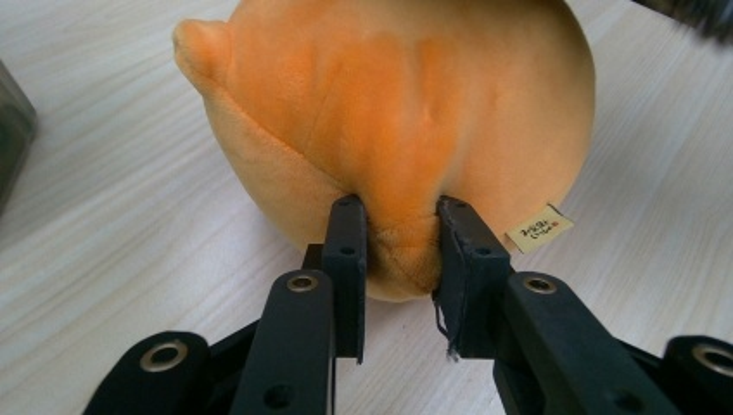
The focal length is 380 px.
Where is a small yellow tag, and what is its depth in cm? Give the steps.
Location: (538, 229)
Endpoints: (515, 245), (561, 214)
Apparent size = sqrt((561 - 515)^2 + (245 - 214)^2) = 55 px
Actual size: about 1.7 cm
Distance from the camera = focal length * actual size / apparent size = 380 * 1.7 / 55 = 11.7 cm
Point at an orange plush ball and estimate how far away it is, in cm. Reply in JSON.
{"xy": [407, 111], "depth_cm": 10.5}
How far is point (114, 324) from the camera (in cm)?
14.3
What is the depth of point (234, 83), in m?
0.094
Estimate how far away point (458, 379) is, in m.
0.143
